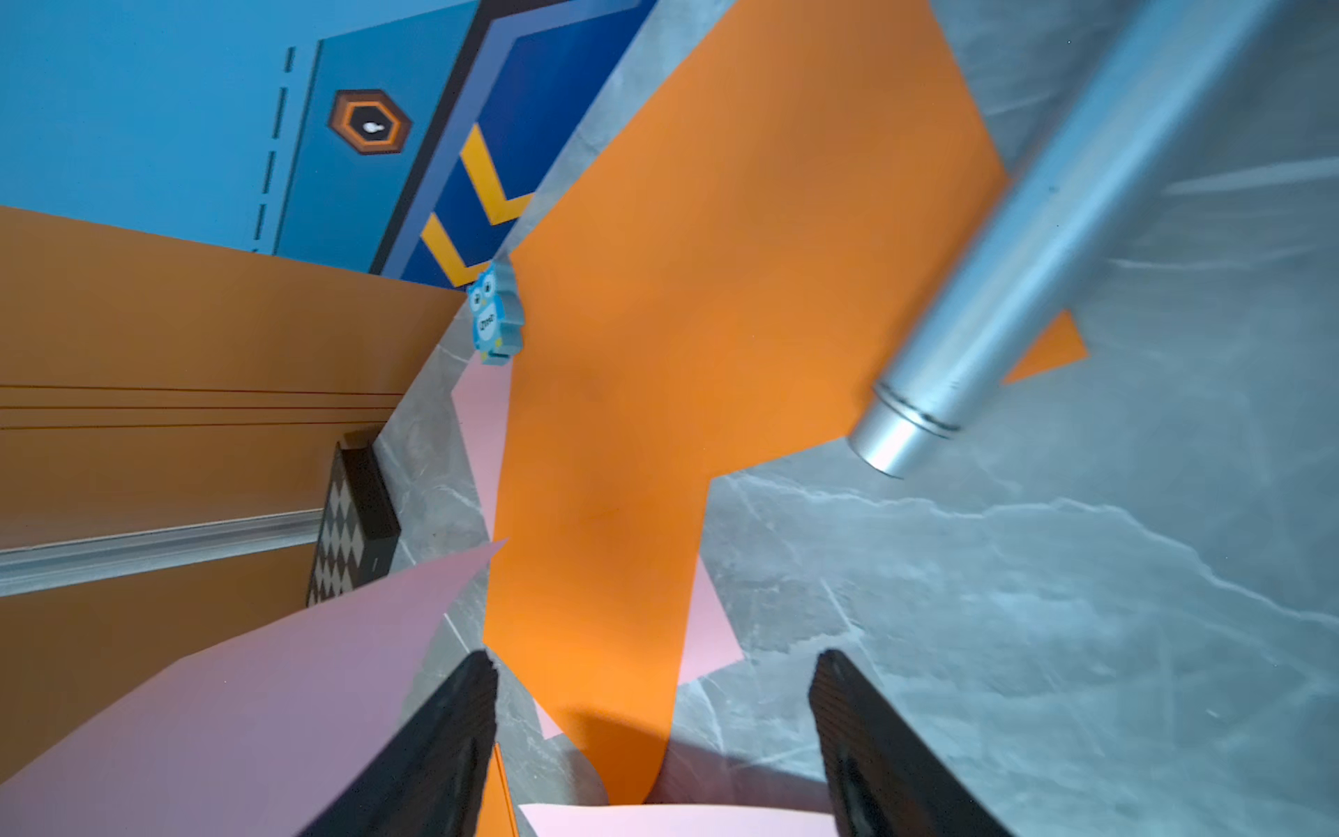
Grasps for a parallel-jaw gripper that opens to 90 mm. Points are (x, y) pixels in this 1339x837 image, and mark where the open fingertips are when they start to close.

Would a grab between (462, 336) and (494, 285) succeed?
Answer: No

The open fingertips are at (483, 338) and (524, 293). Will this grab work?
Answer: Yes

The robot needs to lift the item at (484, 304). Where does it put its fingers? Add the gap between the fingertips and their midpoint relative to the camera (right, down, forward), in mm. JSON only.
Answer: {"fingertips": [[507, 372], [513, 255]], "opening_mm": 89, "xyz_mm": [-118, -72, 384]}

